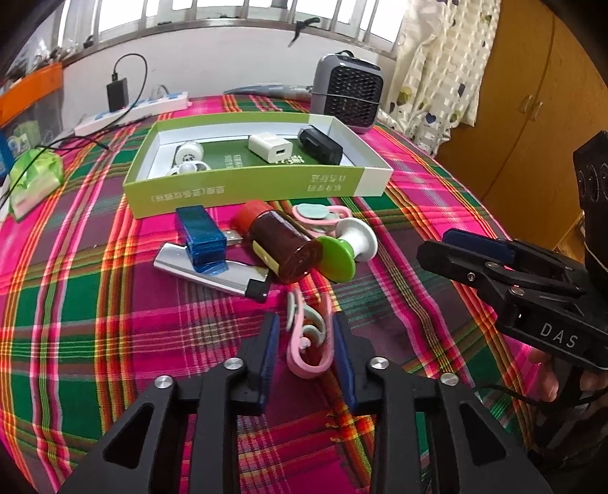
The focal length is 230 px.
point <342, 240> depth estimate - 14 centimeters
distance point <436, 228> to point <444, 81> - 83 centimeters
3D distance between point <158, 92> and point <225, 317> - 48 centimeters
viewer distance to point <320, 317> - 13 centimeters
